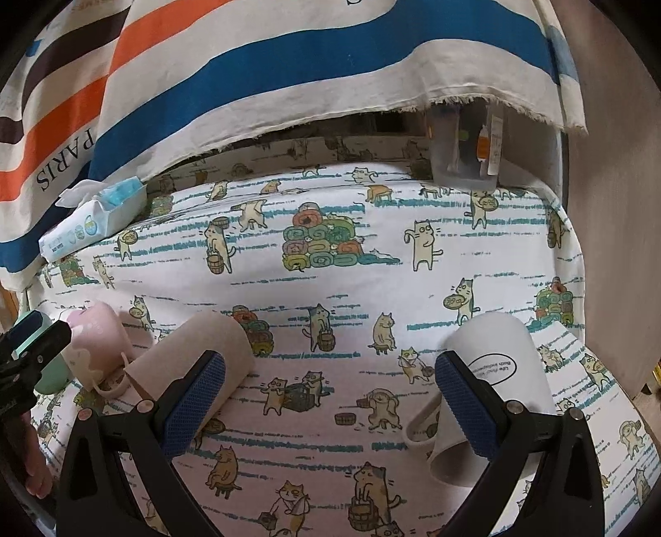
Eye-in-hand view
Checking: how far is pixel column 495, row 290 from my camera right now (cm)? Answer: 24.3 cm
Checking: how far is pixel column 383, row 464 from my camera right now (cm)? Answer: 13.6 cm
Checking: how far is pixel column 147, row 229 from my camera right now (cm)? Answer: 22.1 cm
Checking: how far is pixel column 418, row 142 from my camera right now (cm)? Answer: 32.8 cm
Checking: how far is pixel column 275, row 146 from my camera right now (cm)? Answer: 32.8 cm
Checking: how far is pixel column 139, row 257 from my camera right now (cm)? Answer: 23.0 cm
